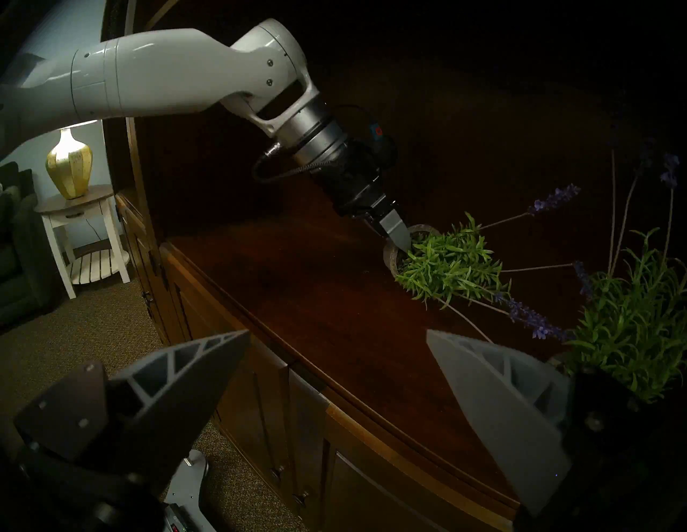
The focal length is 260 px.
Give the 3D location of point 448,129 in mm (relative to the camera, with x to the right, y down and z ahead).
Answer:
(158, -194, 357)

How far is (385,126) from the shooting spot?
419 mm

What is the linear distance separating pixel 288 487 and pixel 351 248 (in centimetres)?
50.1

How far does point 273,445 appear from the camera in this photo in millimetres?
409

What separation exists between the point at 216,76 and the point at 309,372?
30.6 cm

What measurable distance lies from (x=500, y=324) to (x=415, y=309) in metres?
0.119

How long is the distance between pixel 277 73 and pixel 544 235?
0.385m

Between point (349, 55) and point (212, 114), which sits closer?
point (349, 55)

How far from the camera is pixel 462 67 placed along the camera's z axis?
0.310m

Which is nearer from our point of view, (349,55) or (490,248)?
(490,248)

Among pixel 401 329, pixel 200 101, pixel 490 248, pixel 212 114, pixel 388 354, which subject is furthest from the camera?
pixel 212 114

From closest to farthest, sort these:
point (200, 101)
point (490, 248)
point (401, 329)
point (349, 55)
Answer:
1. point (200, 101)
2. point (401, 329)
3. point (490, 248)
4. point (349, 55)

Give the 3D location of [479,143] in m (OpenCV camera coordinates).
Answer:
(0.194, -0.167, 0.337)

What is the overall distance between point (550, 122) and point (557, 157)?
0.045 m

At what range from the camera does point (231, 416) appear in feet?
1.845

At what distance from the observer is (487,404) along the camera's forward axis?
0.071 metres

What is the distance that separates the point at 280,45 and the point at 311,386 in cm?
34.7

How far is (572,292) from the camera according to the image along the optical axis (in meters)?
0.315

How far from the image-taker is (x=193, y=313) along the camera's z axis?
1.494 ft

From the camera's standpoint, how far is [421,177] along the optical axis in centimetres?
41.1

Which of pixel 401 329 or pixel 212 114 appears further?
pixel 212 114

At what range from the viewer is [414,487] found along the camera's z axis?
0.619 ft

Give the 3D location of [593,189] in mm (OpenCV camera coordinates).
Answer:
(311, -91, 262)
